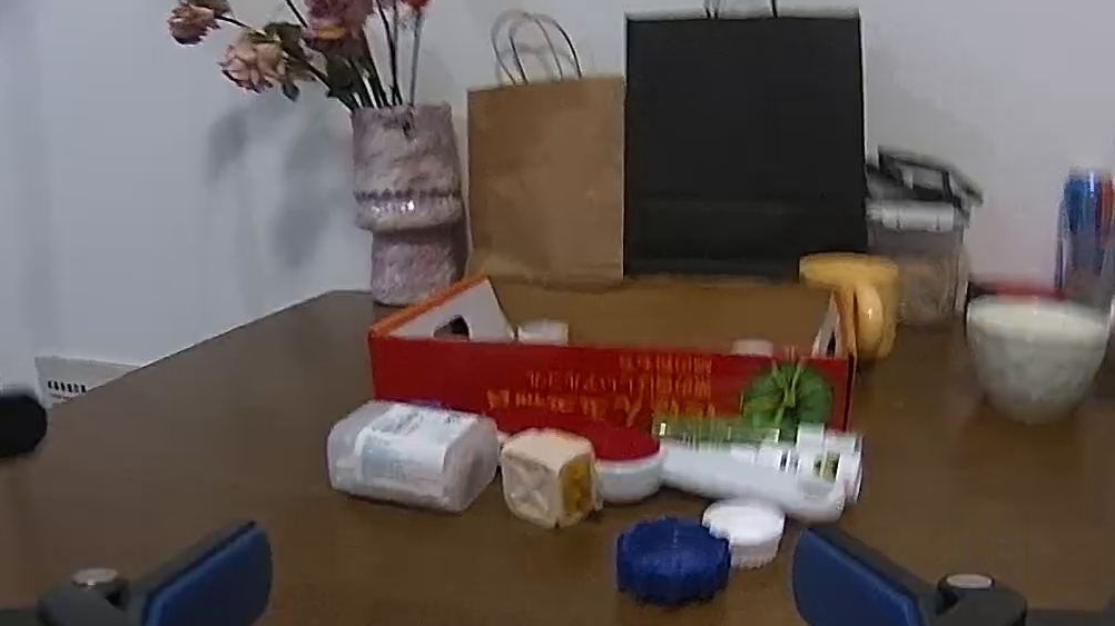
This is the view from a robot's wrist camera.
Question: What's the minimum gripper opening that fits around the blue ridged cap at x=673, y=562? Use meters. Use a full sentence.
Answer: Side to side, the width of the blue ridged cap at x=673, y=562 is about 0.054 m.

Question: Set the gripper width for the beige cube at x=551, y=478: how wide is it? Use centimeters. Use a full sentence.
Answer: A gripper closing on the beige cube at x=551, y=478 needs an opening of about 5.4 cm.

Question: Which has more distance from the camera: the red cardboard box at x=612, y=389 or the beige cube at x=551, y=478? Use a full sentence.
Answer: Between the beige cube at x=551, y=478 and the red cardboard box at x=612, y=389, the greater distance from the camera belongs to the red cardboard box.

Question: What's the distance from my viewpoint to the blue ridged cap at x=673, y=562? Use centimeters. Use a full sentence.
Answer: The blue ridged cap at x=673, y=562 appears at a camera distance of 36.1 cm.

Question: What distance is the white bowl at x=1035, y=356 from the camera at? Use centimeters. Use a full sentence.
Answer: The white bowl at x=1035, y=356 lies at roughly 51.9 cm from the camera.

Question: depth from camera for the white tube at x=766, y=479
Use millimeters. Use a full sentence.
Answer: The z-distance from the camera to the white tube at x=766, y=479 is 438 mm.

